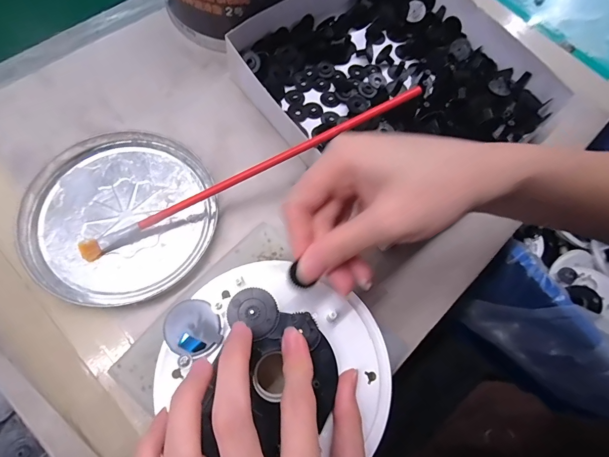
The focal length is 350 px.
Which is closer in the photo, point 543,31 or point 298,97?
point 298,97

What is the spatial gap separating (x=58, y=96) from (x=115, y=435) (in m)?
0.253

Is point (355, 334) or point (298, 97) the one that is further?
point (298, 97)

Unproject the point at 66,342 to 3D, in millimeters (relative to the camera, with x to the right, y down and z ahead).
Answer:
(-149, 71, 221)

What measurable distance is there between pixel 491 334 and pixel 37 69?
60.5cm

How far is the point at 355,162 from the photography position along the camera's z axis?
0.532ft

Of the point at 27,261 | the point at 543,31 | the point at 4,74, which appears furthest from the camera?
the point at 543,31

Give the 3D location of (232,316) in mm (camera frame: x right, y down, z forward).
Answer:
(-39, 47, 189)

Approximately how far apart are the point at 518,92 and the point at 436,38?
0.089 meters

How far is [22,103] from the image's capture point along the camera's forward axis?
27.7 centimetres

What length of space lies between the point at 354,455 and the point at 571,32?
455mm

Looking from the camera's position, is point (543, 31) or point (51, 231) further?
point (543, 31)

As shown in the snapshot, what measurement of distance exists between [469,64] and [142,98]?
0.288 meters

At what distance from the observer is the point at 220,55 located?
31.0cm

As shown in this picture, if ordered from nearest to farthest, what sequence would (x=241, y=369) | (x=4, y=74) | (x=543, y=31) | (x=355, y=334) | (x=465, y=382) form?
(x=241, y=369) < (x=355, y=334) < (x=4, y=74) < (x=543, y=31) < (x=465, y=382)

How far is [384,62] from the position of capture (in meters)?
0.326

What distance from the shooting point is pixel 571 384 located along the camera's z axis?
447 millimetres

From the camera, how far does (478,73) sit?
31.6 cm

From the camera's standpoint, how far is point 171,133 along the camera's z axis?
0.283 meters

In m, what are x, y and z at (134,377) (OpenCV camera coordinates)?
(-0.094, 0.082, 0.196)

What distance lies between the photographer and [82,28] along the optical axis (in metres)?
0.311

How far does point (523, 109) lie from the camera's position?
11.77 inches

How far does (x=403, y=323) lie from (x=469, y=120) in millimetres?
176
